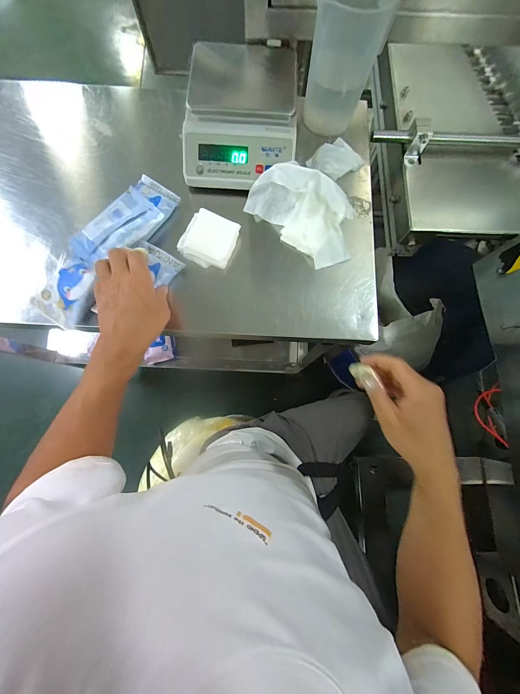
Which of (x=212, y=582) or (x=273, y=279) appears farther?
(x=273, y=279)

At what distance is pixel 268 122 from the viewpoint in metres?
0.440

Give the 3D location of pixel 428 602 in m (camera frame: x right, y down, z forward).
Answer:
(0.202, 0.306, 0.322)

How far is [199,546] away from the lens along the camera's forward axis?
189mm

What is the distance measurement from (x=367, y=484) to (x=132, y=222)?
1147 millimetres

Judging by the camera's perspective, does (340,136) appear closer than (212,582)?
No

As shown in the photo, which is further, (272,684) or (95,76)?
(95,76)

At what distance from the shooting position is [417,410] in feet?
1.019

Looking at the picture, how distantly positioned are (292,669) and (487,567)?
34.86 inches

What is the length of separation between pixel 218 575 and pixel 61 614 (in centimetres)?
8.6

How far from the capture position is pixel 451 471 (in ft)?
1.018

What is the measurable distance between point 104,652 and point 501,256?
0.748 metres

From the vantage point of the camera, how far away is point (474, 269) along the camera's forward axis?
0.590 metres

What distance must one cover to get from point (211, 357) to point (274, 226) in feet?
2.085

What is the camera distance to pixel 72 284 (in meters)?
0.423

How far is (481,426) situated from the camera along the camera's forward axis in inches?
44.85

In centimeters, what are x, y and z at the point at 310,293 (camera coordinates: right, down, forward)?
(8.3, -8.9, 44.6)

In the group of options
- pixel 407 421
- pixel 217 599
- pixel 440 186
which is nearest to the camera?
pixel 217 599

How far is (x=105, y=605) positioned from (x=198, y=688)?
0.197ft

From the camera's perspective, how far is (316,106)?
0.482 metres

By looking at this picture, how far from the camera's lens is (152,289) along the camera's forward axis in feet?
1.216

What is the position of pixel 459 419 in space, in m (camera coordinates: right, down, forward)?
(0.906, 0.328, 1.221)

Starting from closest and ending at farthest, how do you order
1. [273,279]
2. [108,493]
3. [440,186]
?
1. [108,493]
2. [273,279]
3. [440,186]
